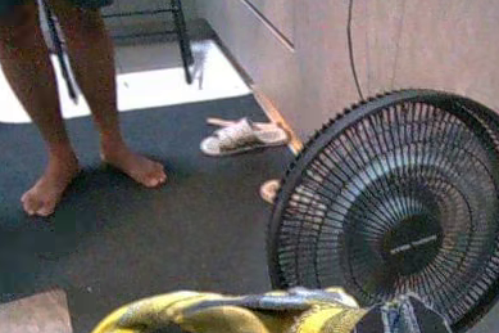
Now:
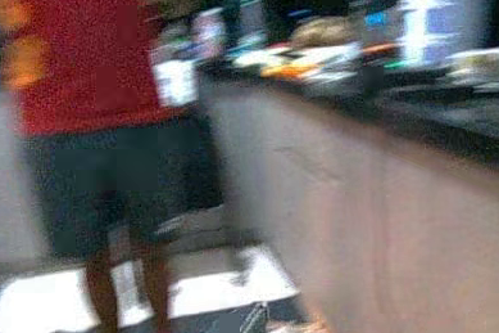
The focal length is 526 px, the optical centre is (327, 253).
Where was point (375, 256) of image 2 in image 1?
[339, 33]
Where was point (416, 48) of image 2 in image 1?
out of view
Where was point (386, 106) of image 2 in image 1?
out of view
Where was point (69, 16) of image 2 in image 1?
out of view
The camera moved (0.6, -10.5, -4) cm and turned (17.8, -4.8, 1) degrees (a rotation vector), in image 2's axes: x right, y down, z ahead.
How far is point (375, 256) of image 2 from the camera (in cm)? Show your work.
In image 1: (339, 33)
Lens distortion: small
Without the rotation = (339, 33) rotated by (-17.8, 4.8, -1) degrees = (379, 207)
Parallax in y = 207 - 256 = -49 px
Pixels from centre = 207 - 253 = -46 px
Depth = (focal length * move down - pixels from centre * move ahead) / parallax = (526 * (-10.5) - (-46) * (-4)) / (-49) = (-5523 - 184) / (-49) = -5707 / (-49) = 116.5 cm
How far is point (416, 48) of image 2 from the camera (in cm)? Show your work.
In image 1: out of view, so can't triangulate
Estimated depth: about 131.4 cm
